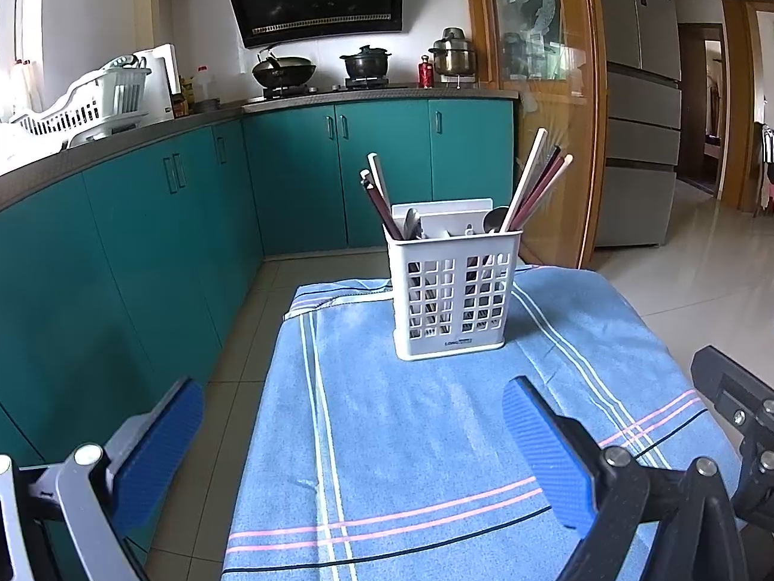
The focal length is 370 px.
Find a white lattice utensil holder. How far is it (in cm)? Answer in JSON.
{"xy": [449, 278], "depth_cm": 38.3}
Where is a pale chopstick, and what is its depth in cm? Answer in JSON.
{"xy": [539, 138], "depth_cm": 30.4}
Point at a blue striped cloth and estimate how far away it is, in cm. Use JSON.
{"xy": [393, 524], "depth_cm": 25.0}
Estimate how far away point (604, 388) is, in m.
0.339
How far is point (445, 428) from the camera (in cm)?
33.9
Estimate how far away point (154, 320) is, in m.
0.782
